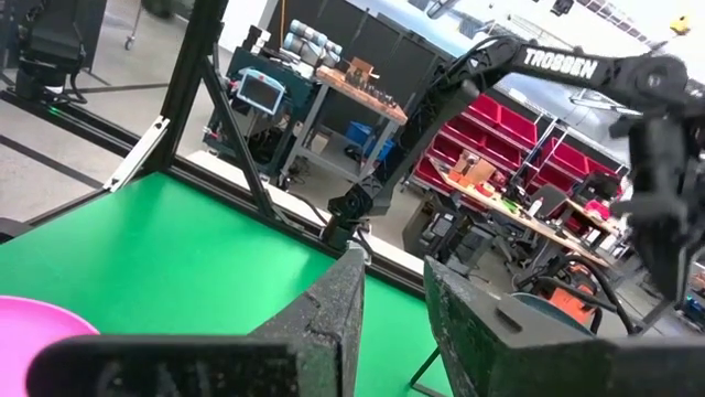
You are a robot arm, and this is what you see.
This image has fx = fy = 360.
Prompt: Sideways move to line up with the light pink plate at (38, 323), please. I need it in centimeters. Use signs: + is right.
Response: -28.7

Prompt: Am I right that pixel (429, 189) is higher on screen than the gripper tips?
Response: yes

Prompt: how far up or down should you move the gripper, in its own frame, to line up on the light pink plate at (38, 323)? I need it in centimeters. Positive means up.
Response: -15.4

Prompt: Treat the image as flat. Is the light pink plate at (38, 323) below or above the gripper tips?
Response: below

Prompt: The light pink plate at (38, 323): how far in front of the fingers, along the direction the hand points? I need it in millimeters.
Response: 154

